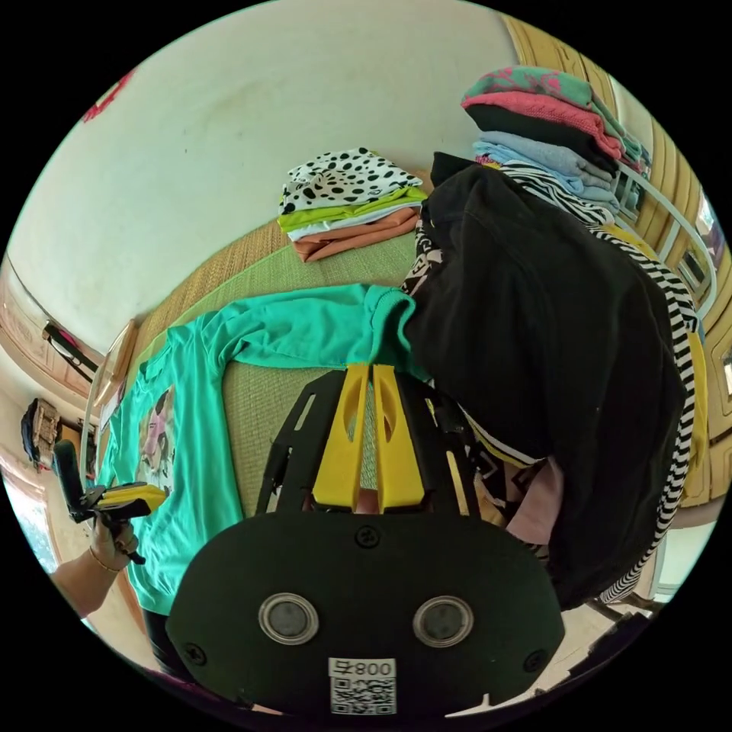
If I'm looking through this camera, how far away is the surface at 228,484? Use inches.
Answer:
9.7 in
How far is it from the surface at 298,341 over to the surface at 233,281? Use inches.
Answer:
14.5 in
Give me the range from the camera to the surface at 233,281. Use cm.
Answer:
48.4 cm
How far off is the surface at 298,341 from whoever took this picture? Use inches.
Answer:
12.2 in
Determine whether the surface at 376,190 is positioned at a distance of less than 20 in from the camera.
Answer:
Yes
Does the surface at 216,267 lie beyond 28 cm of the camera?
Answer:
Yes
